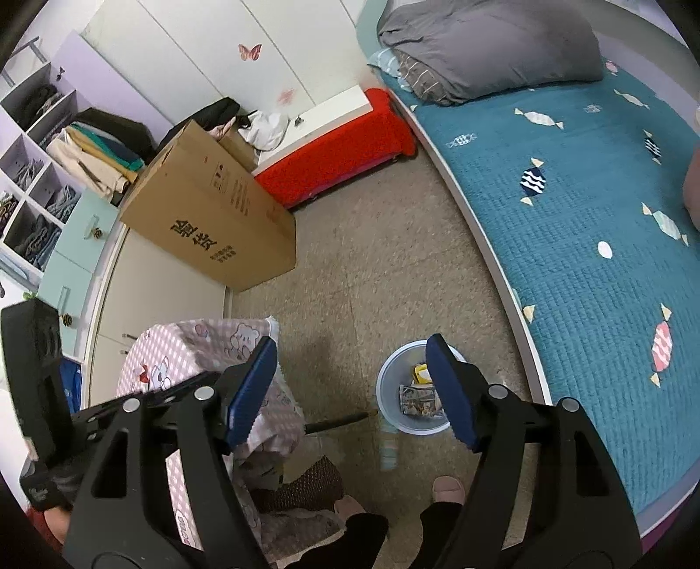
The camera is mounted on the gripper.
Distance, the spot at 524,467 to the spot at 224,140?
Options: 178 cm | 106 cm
178 cm
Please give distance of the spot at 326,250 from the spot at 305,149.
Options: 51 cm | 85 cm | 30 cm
51 cm
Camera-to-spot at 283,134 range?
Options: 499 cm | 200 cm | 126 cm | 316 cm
126 cm
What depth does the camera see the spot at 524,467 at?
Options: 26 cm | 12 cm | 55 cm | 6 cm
55 cm
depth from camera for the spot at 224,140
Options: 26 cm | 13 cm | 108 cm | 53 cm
108 cm
